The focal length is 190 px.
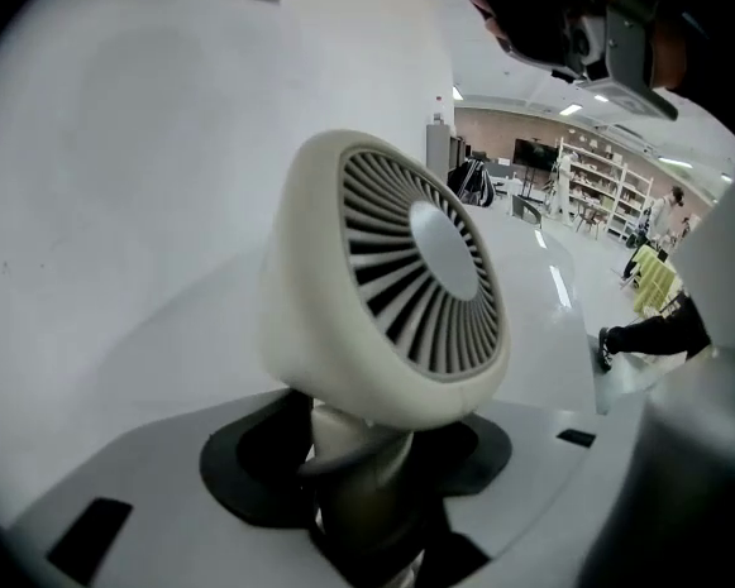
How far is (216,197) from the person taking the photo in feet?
0.788

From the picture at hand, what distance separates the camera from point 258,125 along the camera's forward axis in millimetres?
239

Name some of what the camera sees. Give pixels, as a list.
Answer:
- hair dryer (386, 301)

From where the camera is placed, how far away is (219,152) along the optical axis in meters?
0.210

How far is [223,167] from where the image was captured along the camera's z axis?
0.227 metres

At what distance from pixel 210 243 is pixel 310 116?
0.336 m

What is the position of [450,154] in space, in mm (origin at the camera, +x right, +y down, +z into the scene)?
(492, -808, 917)

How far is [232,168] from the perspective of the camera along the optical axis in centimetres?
24.0

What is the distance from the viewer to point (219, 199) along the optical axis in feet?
0.803

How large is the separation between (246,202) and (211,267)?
13.0cm

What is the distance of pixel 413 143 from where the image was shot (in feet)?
2.244

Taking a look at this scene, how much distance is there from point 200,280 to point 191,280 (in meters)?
0.015

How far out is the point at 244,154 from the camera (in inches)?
9.70

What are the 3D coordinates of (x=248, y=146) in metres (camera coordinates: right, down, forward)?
(-0.202, -0.255, 0.244)
